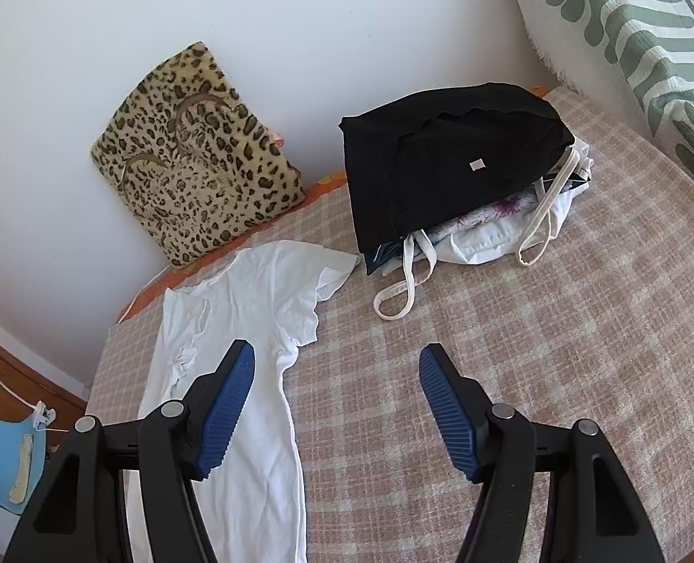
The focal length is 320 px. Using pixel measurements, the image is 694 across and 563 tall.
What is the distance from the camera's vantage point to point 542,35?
327 mm

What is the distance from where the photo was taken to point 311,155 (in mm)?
564

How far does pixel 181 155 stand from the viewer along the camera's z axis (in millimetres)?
481

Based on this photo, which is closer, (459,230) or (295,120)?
(459,230)

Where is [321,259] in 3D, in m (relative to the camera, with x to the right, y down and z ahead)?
(-0.032, -0.027, 0.391)

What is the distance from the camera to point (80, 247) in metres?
0.656

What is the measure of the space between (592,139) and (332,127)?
0.431 metres

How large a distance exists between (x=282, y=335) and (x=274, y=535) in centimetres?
21.1

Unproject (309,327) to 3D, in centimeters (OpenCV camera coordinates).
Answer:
(-3.9, 4.8, 32.8)

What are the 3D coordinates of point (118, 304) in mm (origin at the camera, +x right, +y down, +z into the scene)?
(-728, 82, 829)

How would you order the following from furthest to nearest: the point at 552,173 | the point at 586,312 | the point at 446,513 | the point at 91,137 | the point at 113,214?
1. the point at 113,214
2. the point at 91,137
3. the point at 552,173
4. the point at 586,312
5. the point at 446,513

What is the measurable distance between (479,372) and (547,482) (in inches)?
4.15

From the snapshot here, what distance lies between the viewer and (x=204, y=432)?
6.6 cm

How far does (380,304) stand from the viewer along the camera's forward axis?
31.5cm

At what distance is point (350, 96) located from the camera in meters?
0.490

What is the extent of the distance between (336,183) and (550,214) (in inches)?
13.77

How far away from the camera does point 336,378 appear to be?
290mm

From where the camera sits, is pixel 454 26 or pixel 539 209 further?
pixel 454 26

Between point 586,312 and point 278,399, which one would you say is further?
point 278,399

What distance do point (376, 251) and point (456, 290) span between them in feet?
0.277

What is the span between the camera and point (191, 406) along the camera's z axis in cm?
7.4

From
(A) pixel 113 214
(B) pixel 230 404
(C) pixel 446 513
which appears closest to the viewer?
(B) pixel 230 404

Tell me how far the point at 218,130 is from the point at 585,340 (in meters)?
0.549
